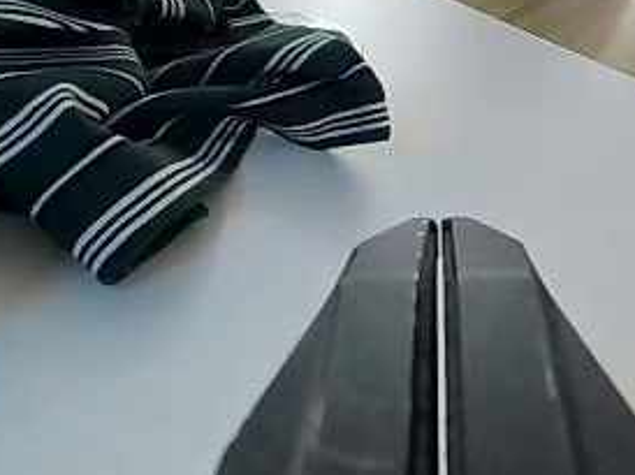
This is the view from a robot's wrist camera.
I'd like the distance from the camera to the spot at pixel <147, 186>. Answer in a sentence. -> The camera sees the spot at pixel <147, 186> at a depth of 206 millimeters.
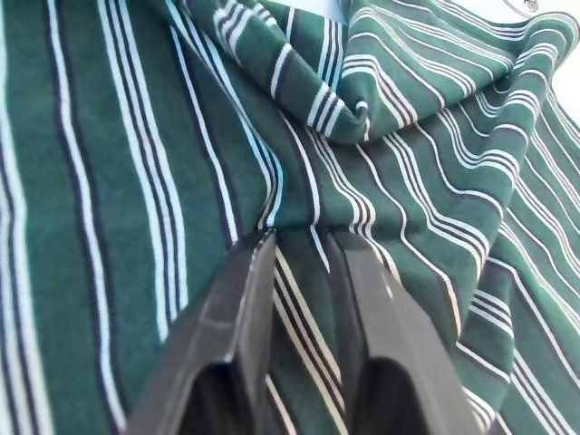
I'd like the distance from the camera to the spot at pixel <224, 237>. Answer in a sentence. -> The camera sees the spot at pixel <224, 237> at a depth of 94 millimeters.
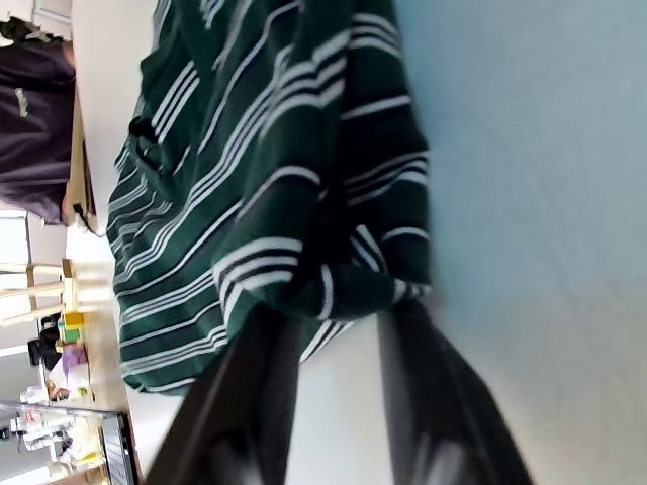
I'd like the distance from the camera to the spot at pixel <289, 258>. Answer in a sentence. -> The camera sees the spot at pixel <289, 258> at a depth of 75 millimeters.
